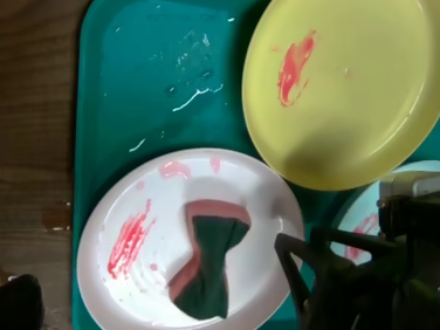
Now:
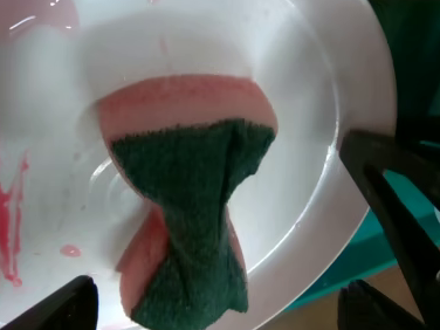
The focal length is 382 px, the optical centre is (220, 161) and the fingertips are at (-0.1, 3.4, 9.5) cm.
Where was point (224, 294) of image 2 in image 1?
[219, 299]
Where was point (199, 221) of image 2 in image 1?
[217, 254]
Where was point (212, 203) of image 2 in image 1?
[223, 248]
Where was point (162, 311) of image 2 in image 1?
[189, 302]
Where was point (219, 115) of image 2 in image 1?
[230, 215]
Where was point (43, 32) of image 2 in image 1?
[177, 177]
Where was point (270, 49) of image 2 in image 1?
[252, 197]
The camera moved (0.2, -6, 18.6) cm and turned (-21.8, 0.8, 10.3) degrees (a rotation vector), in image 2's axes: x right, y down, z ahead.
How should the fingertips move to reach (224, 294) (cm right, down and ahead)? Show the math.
Match in image 1: (219, 299)
Lens distortion: small
Without the rotation = (219, 299) rotated by (21.8, -0.8, -10.3) degrees = (224, 147)
Shift in y = 147 - 294 = -147 px
Pixels from centre = 147 - 161 = -14 px
Depth = (focal length * move down - pixels from centre * move ahead) / shift = (382 * (-6) - (-14) * 18.6) / (-147) = (-2292 - (-260.4)) / (-147) = -2031.6 / (-147) = 13.8 cm
Right of the camera = (x - centre x) * depth / focal length = (224 - 220) * 13.8 / 382 = 0.1 cm
Down from the camera = (y - centre y) * depth / focal length = (294 - 161) * 13.8 / 382 = 4.8 cm
From the fingertips = (right, down, depth) - fingertips = (0.1, 4.8, 13.8) - (-0.1, 3.4, 9.5) = (0.2, 1.4, 4.3) cm
Between the fingers? no
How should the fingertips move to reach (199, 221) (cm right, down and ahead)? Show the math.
Match in image 1: (217, 254)
Lens distortion: small
Without the rotation = (217, 254) rotated by (21.8, -0.8, -10.3) degrees = (215, 107)
Shift in y = 107 - 221 = -114 px
Pixels from centre = 107 - 161 = -54 px
Depth = (focal length * move down - pixels from centre * move ahead) / shift = (382 * (-6) - (-54) * 18.6) / (-114) = (-2292 - (-1004.4)) / (-114) = -1287.6 / (-114) = 11.3 cm
Right of the camera = (x - centre x) * depth / focal length = (199 - 220) * 11.3 / 382 = -0.6 cm
Down from the camera = (y - centre y) * depth / focal length = (221 - 161) * 11.3 / 382 = 1.8 cm
From the fingertips = (right, down, depth) - fingertips = (-0.6, 1.8, 11.3) - (-0.1, 3.4, 9.5) = (-0.5, -1.6, 1.8) cm
Between the fingers? no
